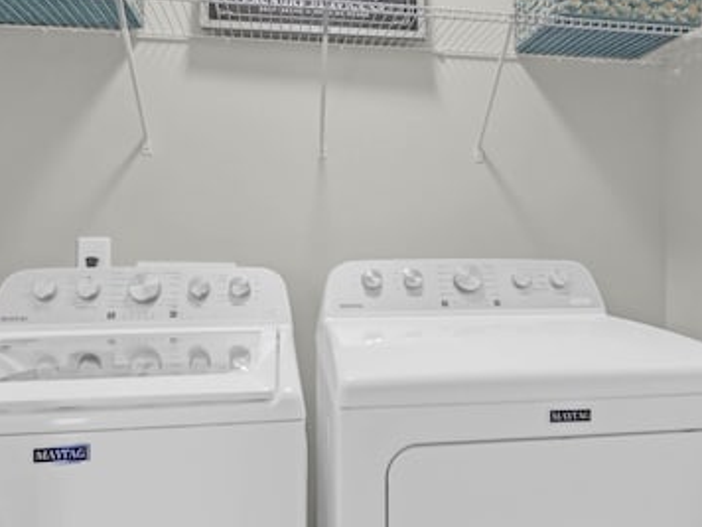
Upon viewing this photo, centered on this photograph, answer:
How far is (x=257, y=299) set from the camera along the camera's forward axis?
1.77 meters

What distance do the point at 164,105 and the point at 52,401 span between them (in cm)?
115

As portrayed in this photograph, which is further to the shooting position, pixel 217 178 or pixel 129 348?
pixel 217 178

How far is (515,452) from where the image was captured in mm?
1162

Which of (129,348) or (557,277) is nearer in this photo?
(129,348)

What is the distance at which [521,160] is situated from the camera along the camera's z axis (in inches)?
83.1

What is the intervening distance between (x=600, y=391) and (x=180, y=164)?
54.7 inches

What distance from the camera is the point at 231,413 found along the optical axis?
1.11 meters

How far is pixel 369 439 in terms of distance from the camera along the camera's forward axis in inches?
44.7

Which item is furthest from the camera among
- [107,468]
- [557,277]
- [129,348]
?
[557,277]

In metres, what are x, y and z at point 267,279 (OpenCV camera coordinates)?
(-0.23, 0.04, 1.80)

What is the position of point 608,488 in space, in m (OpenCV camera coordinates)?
(0.47, 0.41, 1.18)

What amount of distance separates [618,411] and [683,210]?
116cm

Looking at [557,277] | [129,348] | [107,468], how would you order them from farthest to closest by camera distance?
[557,277] → [129,348] → [107,468]

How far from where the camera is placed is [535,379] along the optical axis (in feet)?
3.81

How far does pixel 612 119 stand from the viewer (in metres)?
2.14

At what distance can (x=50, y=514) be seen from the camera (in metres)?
1.09

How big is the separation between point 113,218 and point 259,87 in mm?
592

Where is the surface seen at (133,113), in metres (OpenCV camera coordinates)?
(-0.65, -0.45, 1.98)

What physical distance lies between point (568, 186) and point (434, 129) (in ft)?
1.63

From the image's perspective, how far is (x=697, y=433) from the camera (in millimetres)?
1193

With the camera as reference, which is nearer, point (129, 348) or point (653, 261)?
point (129, 348)

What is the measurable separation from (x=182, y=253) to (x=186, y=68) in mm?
566
